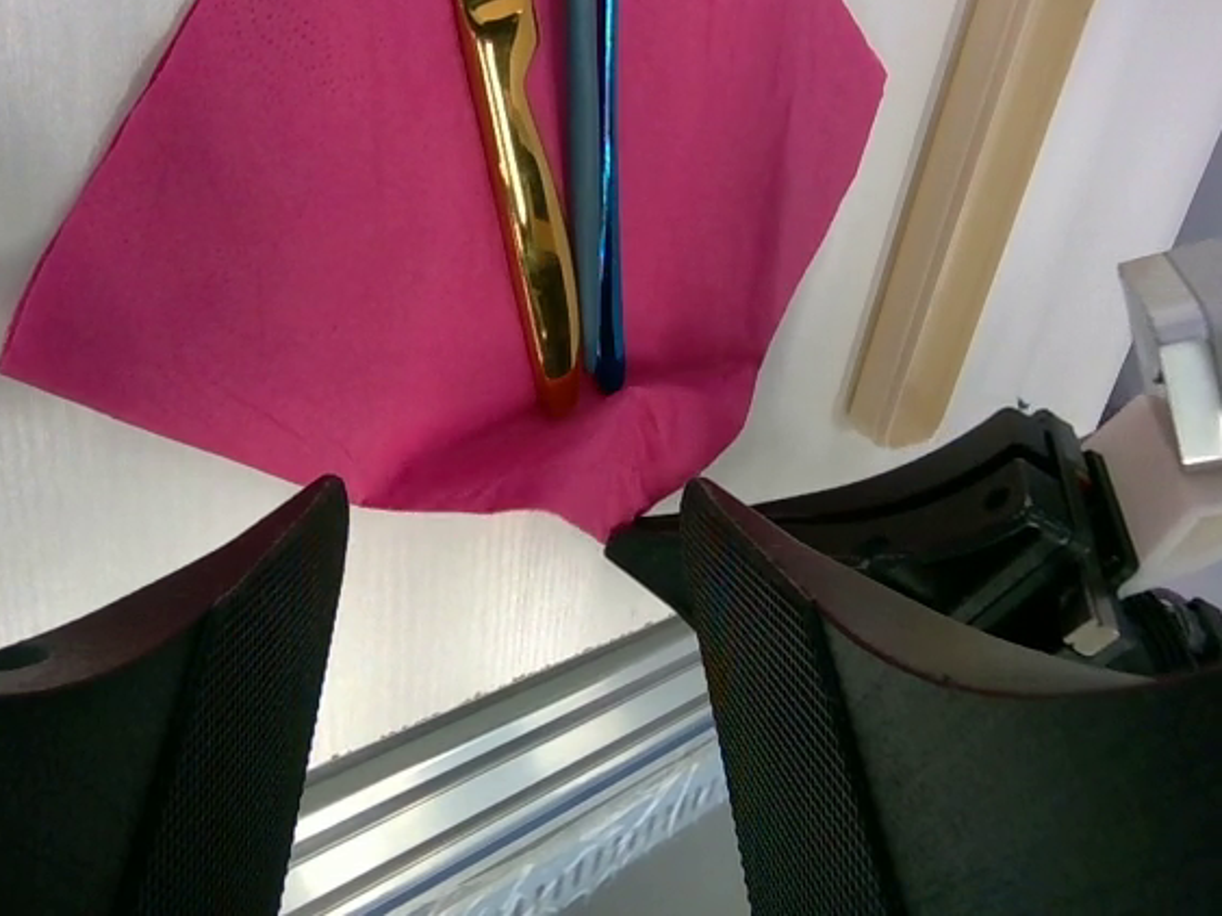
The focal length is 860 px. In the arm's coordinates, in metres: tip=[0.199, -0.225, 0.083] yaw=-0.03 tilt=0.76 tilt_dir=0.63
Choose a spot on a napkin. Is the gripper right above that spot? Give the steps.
Napkin: pixel (270, 285)
Going straight down, the gripper lands at: (326, 373)
Offset right in the image ≈ -0.011 m
Offset up in the image ≈ 0.024 m
Image right, in the arm's axes = (cos(yaw), sin(yaw)) = (cos(-0.03), sin(-0.03)) = (1.000, -0.030)
Image up, in the arm's axes = (-sin(yaw), cos(yaw)) = (0.030, 1.000)
Move = offset right * image right + offset up * image up = -0.011 * (1.000, -0.030) + 0.024 * (0.030, 1.000) = (-0.010, 0.024) m
Target = tip + move = (0.199, -0.225) + (-0.010, 0.024) = (0.189, -0.201) m
Distance to move = sqrt((-0.010)^2 + 0.024^2) = 0.026 m
Lined up (within 0.02 m)? 0.026 >= 0.02, so no
